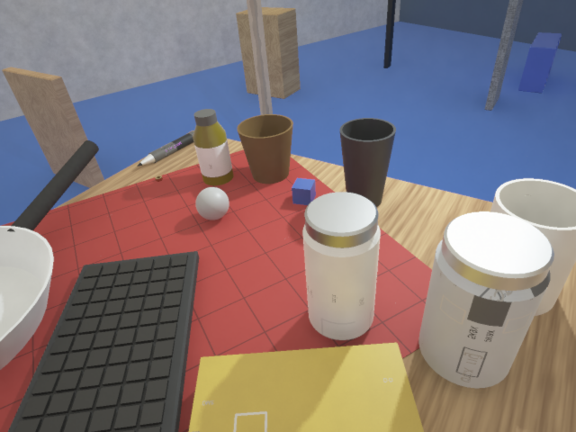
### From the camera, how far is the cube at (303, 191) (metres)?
Approx. 0.519 meters

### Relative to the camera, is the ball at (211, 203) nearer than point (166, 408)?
No

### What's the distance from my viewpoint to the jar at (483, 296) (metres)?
Approx. 0.251 meters

